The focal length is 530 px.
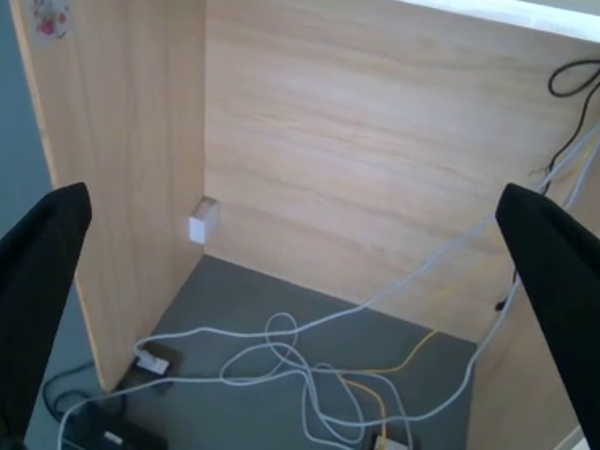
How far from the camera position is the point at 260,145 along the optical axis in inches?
44.83

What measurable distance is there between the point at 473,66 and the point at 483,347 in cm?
66.4

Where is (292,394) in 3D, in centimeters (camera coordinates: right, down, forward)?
(-1.7, 37.8, 120.3)

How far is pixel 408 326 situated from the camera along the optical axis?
1340 millimetres

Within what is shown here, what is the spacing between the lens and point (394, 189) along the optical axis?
1.127 metres

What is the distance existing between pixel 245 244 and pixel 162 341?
314mm

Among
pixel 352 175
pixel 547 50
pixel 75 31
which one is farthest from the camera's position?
pixel 352 175

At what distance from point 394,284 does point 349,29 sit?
63.0 centimetres

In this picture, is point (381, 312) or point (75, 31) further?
point (381, 312)

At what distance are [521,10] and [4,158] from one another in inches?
65.73

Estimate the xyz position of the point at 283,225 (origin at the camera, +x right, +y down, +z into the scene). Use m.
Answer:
(-0.041, 0.000, 1.282)

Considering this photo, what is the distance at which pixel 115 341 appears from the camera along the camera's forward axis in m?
1.082

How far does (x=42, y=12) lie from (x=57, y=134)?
0.159 meters

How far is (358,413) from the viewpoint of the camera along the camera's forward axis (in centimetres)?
118.5

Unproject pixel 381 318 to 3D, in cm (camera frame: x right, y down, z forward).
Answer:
(20.1, 23.2, 135.0)

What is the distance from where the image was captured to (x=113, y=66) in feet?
2.442

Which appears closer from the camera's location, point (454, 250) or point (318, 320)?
point (454, 250)

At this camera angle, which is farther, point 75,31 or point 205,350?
point 205,350

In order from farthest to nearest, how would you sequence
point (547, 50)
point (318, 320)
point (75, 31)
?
1. point (318, 320)
2. point (547, 50)
3. point (75, 31)

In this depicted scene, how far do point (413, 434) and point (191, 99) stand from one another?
2.768ft

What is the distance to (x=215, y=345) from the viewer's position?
4.162 feet

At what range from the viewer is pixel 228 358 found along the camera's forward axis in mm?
1249

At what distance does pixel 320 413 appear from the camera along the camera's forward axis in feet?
3.843
